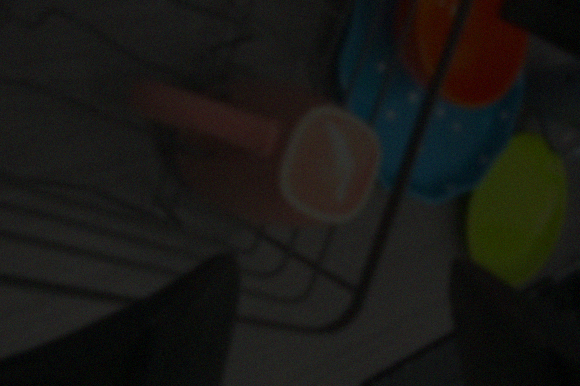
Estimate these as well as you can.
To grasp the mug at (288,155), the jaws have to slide left.
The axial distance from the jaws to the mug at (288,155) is 6.9 cm.
